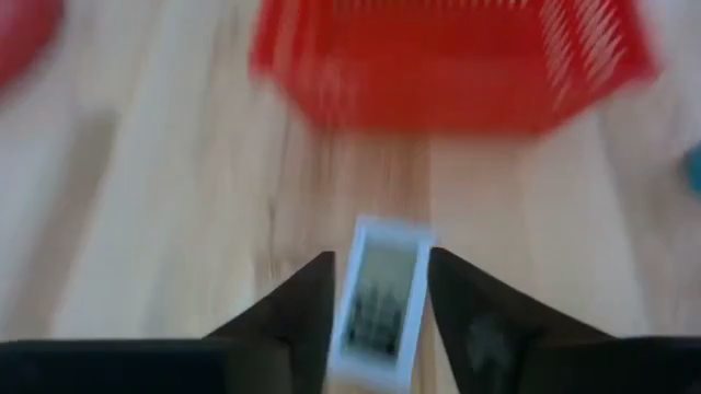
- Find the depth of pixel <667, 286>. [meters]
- around 0.152 m
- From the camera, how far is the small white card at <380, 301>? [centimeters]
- around 14.7 cm
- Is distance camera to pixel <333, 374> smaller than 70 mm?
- no
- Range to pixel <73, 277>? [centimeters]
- around 17.5 cm
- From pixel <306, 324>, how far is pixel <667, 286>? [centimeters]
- around 16.9 cm
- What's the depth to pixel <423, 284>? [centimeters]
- around 14.7 cm
